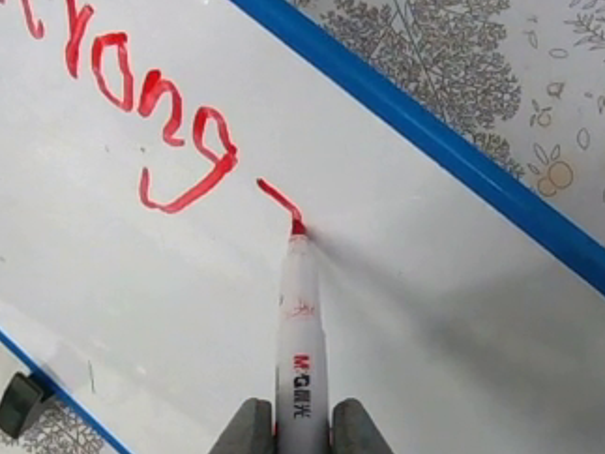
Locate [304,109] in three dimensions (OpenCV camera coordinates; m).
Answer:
(0.000, -0.024, 0.176)

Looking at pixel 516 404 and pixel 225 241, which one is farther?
pixel 225 241

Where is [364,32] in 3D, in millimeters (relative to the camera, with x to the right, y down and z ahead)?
(27, -84, 365)

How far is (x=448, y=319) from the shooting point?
0.179 metres

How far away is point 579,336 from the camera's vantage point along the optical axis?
15.9 cm

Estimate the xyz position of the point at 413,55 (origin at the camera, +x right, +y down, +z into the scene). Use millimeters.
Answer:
(48, -73, 359)

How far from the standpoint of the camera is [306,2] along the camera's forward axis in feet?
1.219

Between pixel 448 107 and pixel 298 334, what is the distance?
217 millimetres

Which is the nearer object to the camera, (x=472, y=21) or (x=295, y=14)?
(x=295, y=14)

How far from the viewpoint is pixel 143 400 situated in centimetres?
28.2

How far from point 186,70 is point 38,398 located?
7.03 inches

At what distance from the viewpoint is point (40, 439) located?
1.127 ft

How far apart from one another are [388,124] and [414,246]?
0.028m

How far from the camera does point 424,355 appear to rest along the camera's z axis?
188 mm

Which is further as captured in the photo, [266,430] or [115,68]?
[115,68]

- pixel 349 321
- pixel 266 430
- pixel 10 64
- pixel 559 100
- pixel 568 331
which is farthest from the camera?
pixel 559 100

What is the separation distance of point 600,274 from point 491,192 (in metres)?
0.026

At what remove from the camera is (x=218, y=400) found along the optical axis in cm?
25.2

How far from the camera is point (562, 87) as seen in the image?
347 mm

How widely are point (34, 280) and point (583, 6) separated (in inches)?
9.86

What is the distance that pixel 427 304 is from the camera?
180mm

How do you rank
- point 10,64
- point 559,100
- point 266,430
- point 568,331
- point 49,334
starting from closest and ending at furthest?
point 266,430, point 568,331, point 10,64, point 49,334, point 559,100

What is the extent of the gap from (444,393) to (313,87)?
77 millimetres
